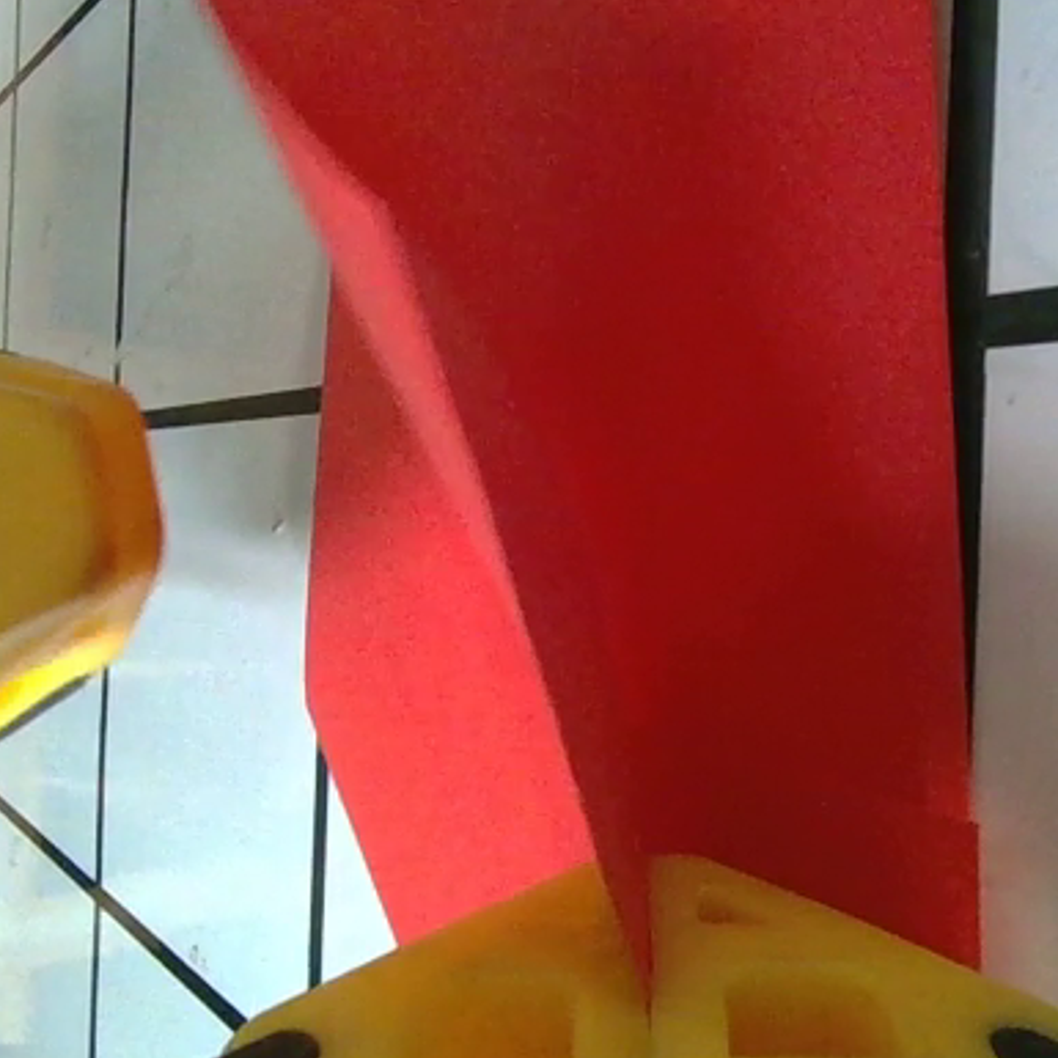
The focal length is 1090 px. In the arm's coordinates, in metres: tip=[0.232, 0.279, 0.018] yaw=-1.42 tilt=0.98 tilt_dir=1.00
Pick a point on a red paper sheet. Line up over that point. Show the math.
Red paper sheet: pixel (603, 105)
Where the gripper would land: (719, 900)
Offset right in the image: about -0.005 m
Offset up in the image: about 0.076 m
Image right, in the arm's axes = (cos(yaw), sin(yaw)) = (cos(-1.42), sin(-1.42)) = (0.150, -0.989)
Image up, in the arm's axes = (-sin(yaw), cos(yaw)) = (0.989, 0.150)
Move = offset right * image right + offset up * image up = -0.005 * (0.150, -0.989) + 0.076 * (0.989, 0.150) = (0.074, 0.016) m
Target = tip + move = (0.232, 0.279) + (0.074, 0.016) = (0.306, 0.295) m
Distance to move = sqrt(0.074^2 + 0.016^2) = 0.076 m
Lined up before moving (within 0.02 m)? 0.076 >= 0.02, so no
